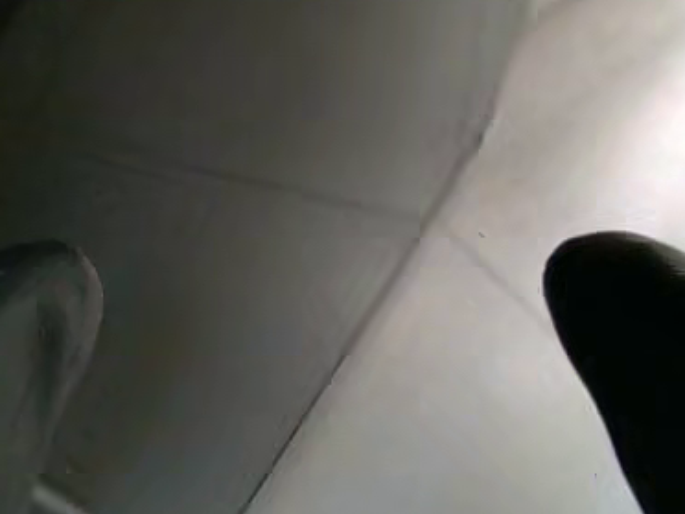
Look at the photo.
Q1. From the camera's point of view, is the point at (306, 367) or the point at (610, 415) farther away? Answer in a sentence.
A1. Looking at the point at (610, 415) and the point at (306, 367), the one further back is the point at (306, 367).

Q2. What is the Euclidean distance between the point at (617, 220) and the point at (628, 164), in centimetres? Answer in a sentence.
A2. The vector from the point at (617, 220) to the point at (628, 164) has a length of 7.4 centimeters.

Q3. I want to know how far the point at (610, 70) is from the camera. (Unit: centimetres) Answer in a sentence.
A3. The distance between the lens and the point at (610, 70) is 93.3 centimeters.

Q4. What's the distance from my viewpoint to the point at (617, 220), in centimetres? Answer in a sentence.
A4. From where the picture was taken, the point at (617, 220) is about 86.9 centimeters away.

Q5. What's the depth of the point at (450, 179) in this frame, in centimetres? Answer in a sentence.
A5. The point at (450, 179) sits 87.6 centimeters from the camera.

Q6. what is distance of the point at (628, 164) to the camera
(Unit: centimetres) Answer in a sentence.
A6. The picture puts the point at (628, 164) at a depth of 89.3 centimeters.

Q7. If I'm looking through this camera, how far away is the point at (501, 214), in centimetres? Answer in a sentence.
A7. The point at (501, 214) has a depth from the camera of 86.6 centimeters.

